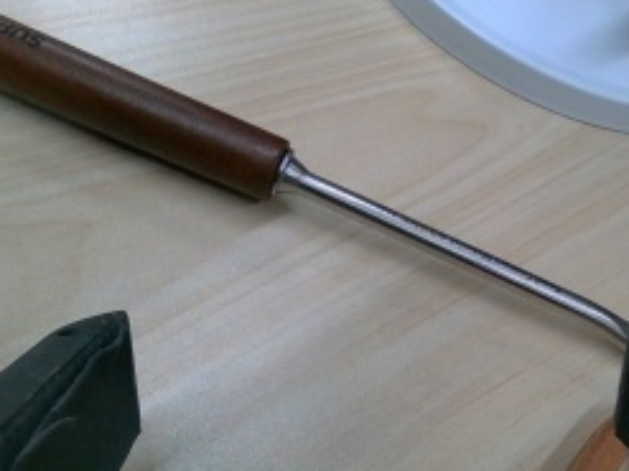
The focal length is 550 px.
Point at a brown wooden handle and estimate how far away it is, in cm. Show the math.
Position in the image: (59, 85)
Edges: (42, 106), (69, 43)
Size in the image = sqrt((69 - 42)**2 + (106 - 43)**2) = 69 px
True size ~ 1.8 cm
Distance = focal length * true size / size in the image = 550 * 1.8 / 69 = 14.3 cm
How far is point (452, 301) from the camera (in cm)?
15.7
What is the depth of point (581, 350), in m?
0.160
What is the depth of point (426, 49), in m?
0.205
